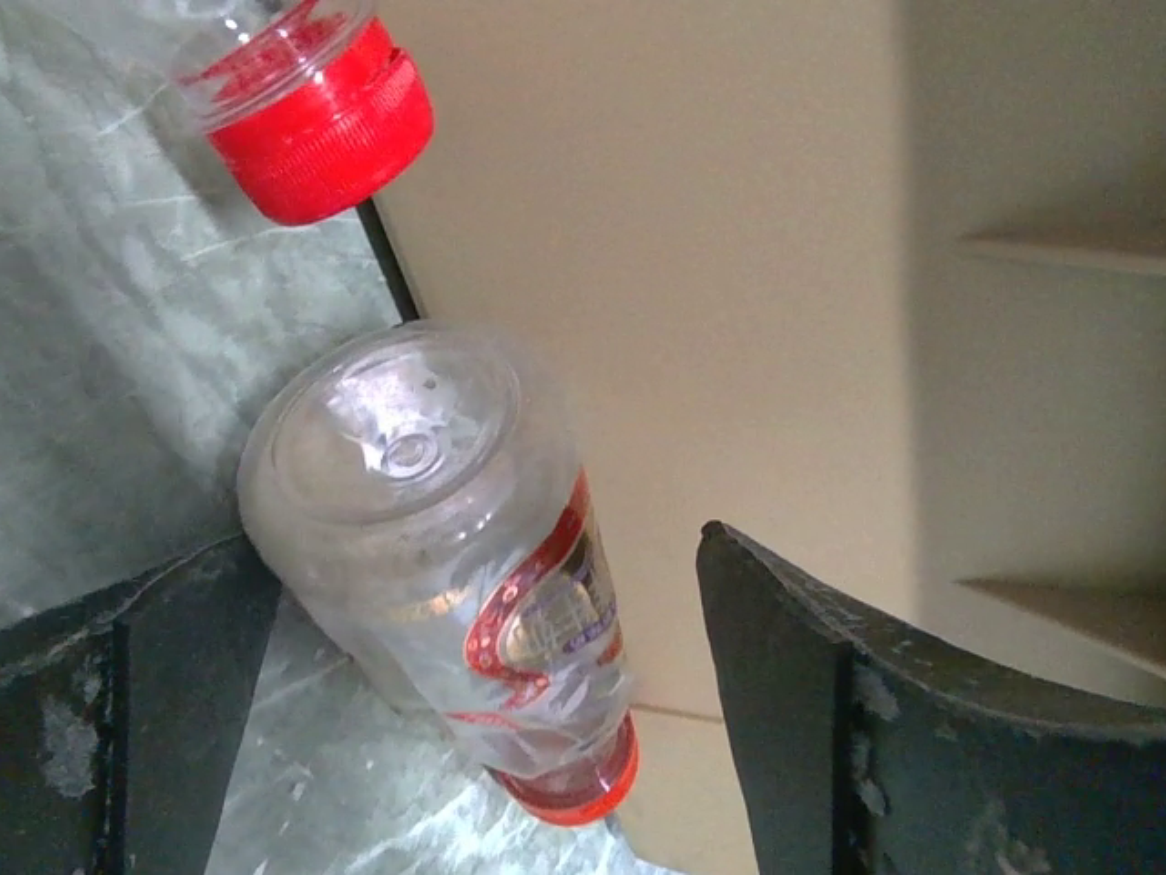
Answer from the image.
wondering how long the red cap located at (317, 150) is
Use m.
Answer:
About 0.031 m.
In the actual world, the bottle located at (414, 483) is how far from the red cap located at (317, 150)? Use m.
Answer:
Somewhere around 0.049 m.
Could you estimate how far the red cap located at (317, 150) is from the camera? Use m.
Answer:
Depth: 0.109 m.
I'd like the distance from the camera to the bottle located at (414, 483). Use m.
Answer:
I'd estimate 0.119 m.
